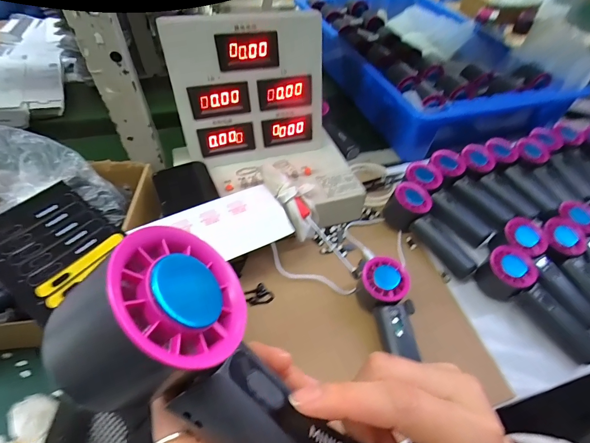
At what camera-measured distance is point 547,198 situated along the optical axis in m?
0.499

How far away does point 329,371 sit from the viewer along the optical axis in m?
0.379

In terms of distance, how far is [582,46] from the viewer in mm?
610

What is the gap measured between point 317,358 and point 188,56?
1.298ft

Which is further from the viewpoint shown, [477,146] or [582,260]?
[477,146]

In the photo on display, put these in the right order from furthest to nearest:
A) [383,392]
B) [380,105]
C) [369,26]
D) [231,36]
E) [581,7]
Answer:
[581,7] → [369,26] → [380,105] → [231,36] → [383,392]

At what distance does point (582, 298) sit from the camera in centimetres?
39.2

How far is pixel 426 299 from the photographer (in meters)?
0.473

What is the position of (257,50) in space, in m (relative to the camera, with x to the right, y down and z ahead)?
(-0.048, -0.218, 0.423)

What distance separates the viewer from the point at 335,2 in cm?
86.4

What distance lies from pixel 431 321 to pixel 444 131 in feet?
1.128

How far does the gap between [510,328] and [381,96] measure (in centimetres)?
43.4

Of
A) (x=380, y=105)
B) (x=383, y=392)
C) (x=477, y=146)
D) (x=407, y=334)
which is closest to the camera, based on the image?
(x=383, y=392)

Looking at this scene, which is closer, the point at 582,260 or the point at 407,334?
the point at 407,334

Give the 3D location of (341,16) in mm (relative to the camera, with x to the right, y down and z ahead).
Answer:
(118, -518, 823)

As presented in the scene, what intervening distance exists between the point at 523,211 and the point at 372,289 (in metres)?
0.297

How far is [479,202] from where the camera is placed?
0.499 m

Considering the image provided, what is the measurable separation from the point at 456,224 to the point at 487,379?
0.722 feet

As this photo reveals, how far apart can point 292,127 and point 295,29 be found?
5.06 inches

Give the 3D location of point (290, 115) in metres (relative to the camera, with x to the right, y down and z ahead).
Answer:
(-0.005, -0.156, 0.485)

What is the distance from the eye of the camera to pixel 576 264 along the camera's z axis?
1.374ft

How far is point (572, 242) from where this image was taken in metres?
0.427

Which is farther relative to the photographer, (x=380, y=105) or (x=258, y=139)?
(x=380, y=105)
